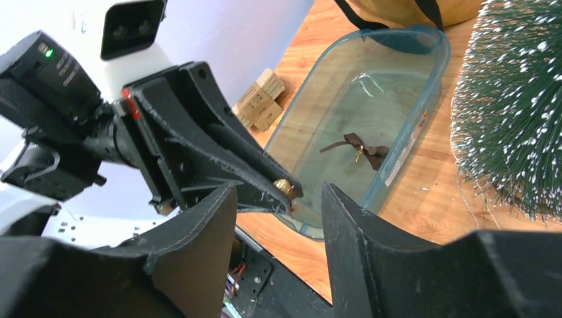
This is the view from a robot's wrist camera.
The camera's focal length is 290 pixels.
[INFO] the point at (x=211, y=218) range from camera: 9.8 cm
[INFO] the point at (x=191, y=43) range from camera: 71.6 cm
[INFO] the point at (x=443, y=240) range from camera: 36.2 cm
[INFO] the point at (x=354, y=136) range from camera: 51.5 cm
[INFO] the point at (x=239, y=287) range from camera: 53.4 cm
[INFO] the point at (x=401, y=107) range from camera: 48.8 cm
